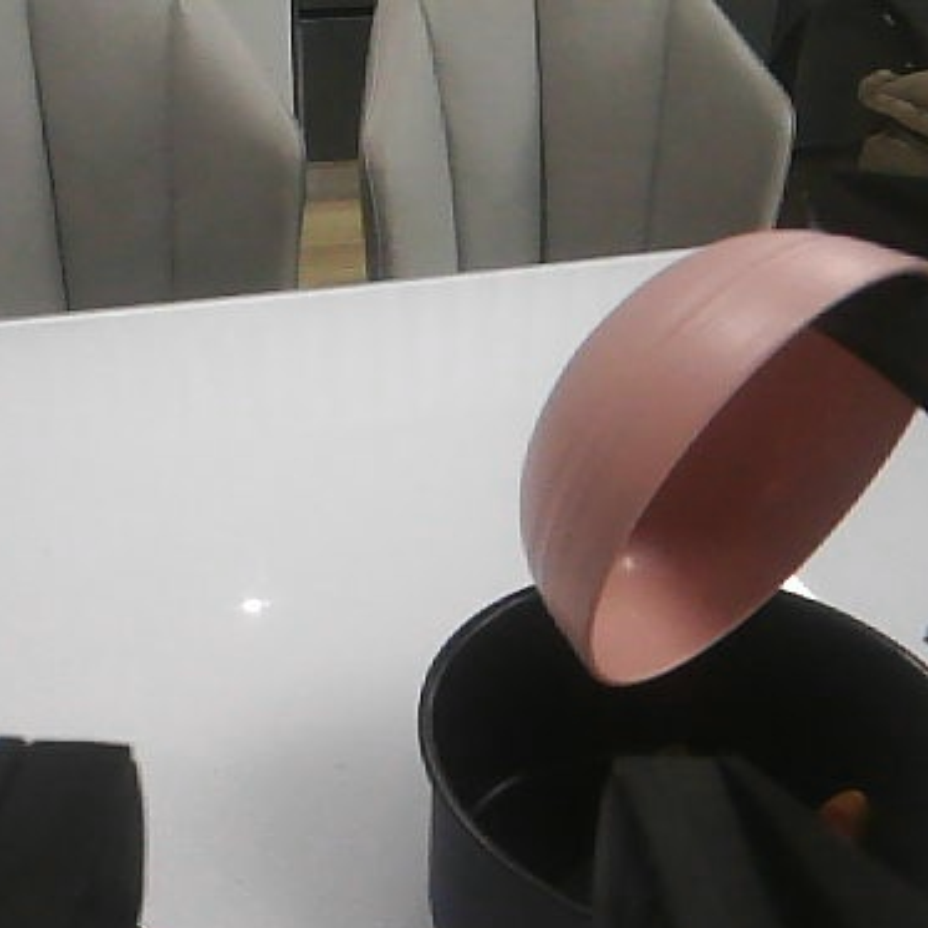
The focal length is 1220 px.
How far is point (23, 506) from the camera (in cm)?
64.7
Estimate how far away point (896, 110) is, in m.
1.782
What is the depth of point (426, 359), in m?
0.790
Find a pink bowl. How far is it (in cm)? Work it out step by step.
Pixel: (663, 461)
Edge pixels: (556, 620), (866, 241)
Apparent span = sqrt((866 - 556)^2 + (620 - 241)^2) = 490 px
Actual span: about 11.9 cm
Distance = focal length * actual span / apparent span = 1220 * 11.9 / 490 = 29.6 cm
